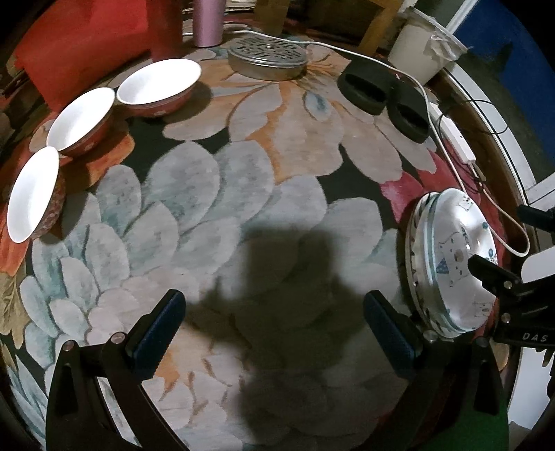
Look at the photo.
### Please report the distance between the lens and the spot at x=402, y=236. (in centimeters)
approx. 23.4 centimeters

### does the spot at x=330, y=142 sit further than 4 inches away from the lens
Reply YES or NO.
YES

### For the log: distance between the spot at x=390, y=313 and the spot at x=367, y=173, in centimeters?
approx. 21.5 centimeters

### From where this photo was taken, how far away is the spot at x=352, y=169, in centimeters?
approx. 24.8 centimeters

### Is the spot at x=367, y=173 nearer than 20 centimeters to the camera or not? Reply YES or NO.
NO

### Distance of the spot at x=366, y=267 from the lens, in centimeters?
approx. 20.9 centimeters

